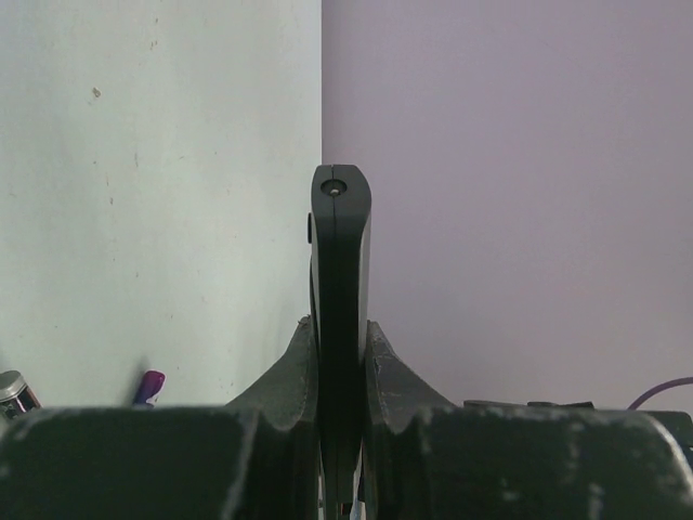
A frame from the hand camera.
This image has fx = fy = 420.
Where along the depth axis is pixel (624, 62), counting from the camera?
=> 70.0 centimetres
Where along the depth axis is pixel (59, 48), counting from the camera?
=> 16.4 centimetres
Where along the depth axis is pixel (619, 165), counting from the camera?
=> 72.4 centimetres
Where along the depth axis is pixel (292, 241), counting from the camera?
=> 53.7 centimetres
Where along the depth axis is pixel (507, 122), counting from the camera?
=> 73.4 centimetres
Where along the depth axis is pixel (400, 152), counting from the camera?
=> 76.2 centimetres
